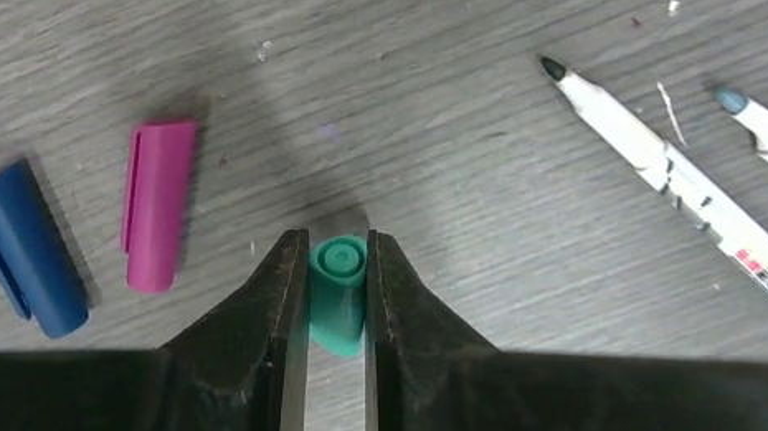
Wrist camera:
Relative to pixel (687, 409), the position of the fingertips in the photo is higher.
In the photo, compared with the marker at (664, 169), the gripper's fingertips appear lower.
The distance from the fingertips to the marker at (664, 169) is 3 inches.
